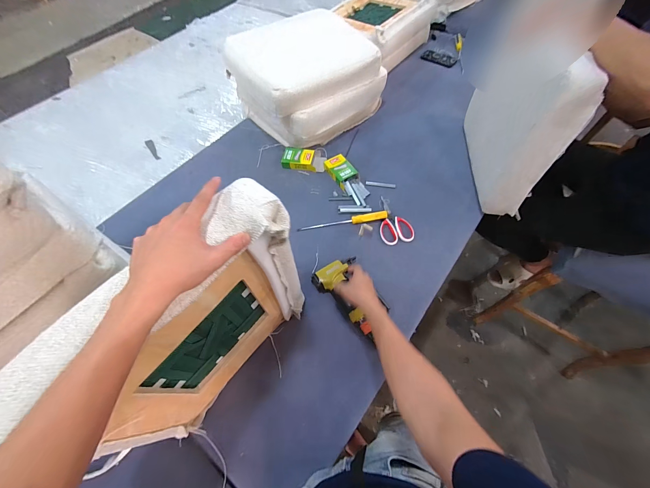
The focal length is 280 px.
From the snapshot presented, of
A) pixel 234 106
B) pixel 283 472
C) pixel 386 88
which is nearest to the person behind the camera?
pixel 283 472

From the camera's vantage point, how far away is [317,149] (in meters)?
1.051

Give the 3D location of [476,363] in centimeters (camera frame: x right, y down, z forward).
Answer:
(71.6, 56.3, 130.3)

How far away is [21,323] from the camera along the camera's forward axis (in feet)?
1.398

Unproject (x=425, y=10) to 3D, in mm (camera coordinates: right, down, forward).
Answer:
(438, -1021, 1212)

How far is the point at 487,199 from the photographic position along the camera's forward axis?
0.824m

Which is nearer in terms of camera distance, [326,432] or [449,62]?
[326,432]

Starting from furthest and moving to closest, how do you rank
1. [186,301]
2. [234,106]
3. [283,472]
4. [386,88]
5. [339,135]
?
1. [234,106]
2. [386,88]
3. [339,135]
4. [283,472]
5. [186,301]

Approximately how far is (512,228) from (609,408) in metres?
0.915

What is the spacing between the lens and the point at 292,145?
1054 mm

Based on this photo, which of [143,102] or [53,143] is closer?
[53,143]

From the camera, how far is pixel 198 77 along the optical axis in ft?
5.149

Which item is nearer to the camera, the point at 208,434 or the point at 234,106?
the point at 208,434

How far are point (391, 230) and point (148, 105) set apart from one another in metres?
1.448

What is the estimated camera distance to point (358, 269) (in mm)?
659

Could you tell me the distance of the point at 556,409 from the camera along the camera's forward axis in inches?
49.69

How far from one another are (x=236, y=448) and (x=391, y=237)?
0.653m

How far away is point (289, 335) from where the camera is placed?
2.326 feet

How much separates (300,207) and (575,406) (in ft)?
4.926

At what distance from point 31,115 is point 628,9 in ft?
8.666

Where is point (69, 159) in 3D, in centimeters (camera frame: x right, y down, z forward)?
(-111.7, -36.8, 120.8)

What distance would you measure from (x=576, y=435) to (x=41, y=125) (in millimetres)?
2940

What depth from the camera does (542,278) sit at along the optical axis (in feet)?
3.189
